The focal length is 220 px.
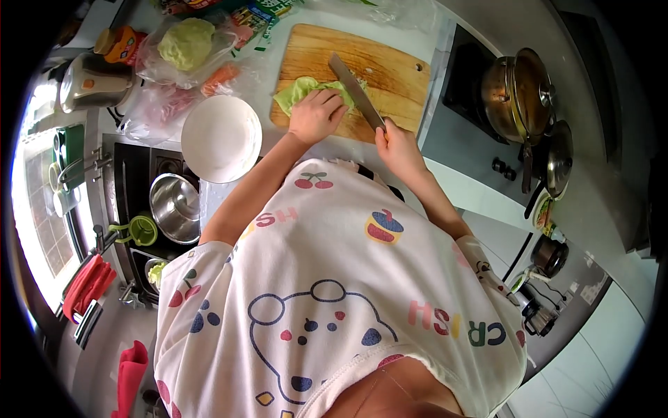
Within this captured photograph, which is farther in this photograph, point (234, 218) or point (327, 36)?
point (327, 36)

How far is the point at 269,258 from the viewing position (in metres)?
0.19

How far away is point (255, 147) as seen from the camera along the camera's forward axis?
1.392 ft

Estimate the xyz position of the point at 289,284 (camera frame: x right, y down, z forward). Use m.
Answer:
(-0.043, 0.066, 0.175)

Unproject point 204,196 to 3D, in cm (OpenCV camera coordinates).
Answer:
(-34.9, -3.1, 47.7)

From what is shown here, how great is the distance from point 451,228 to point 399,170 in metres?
0.14

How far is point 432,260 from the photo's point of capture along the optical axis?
21.1cm

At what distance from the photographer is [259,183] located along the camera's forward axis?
347 mm

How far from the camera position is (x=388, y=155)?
0.36 m

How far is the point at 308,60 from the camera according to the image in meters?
0.38

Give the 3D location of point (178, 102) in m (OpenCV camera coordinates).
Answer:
(-0.359, -0.235, 0.333)

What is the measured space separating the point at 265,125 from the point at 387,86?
29.6 centimetres

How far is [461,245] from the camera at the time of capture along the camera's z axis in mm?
303

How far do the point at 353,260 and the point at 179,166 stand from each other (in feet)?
2.46

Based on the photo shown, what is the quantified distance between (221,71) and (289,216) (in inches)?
14.35

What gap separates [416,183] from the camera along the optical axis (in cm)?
35.1

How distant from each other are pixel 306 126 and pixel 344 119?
10.7 cm

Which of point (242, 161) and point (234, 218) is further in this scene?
point (242, 161)

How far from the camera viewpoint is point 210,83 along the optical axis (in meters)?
0.33

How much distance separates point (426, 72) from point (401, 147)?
0.909 feet
